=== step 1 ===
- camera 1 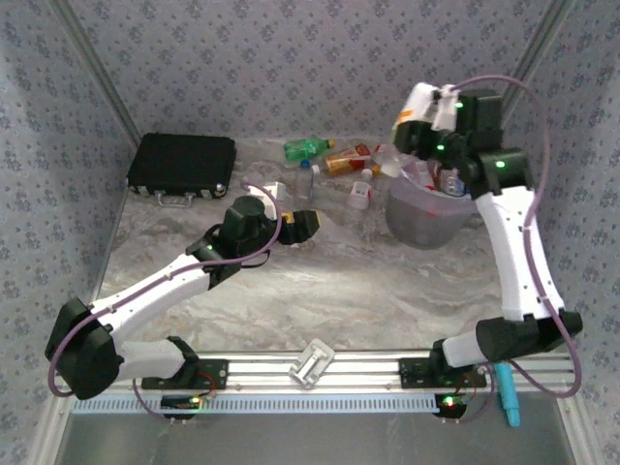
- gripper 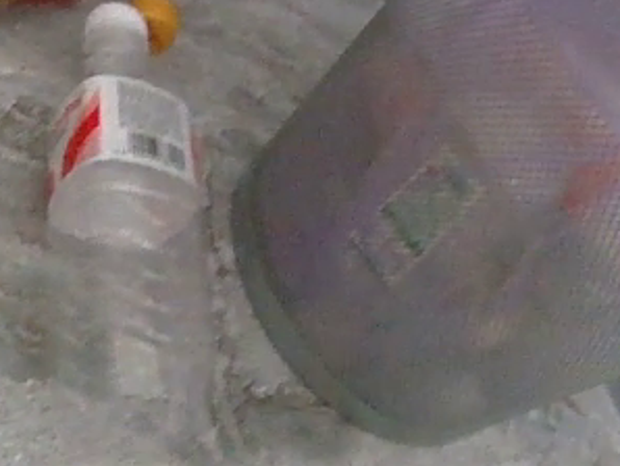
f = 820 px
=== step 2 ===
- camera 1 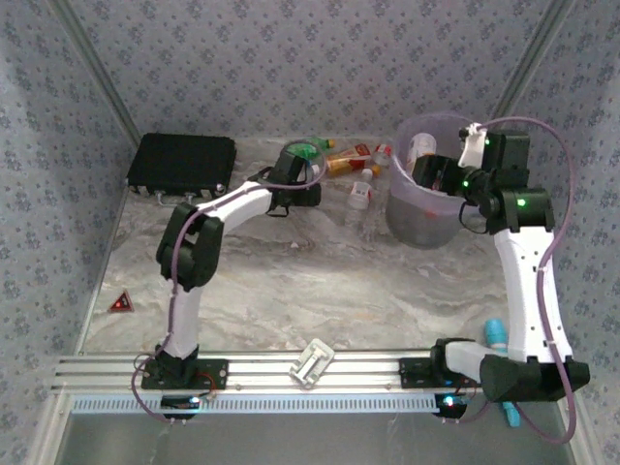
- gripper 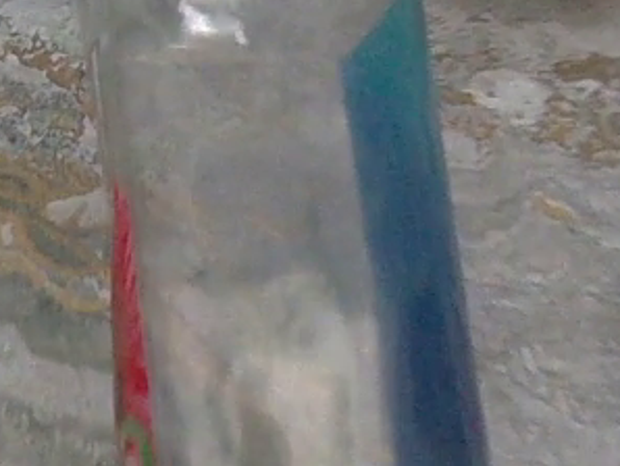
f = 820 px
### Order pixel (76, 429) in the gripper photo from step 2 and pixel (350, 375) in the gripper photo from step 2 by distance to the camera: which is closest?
Pixel (350, 375) in the gripper photo from step 2

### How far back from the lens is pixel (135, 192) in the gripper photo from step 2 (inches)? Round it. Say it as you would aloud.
Five inches

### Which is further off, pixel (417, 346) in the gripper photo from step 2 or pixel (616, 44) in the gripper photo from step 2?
Pixel (616, 44) in the gripper photo from step 2

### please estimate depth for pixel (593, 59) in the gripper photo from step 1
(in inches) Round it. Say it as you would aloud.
Eleven inches

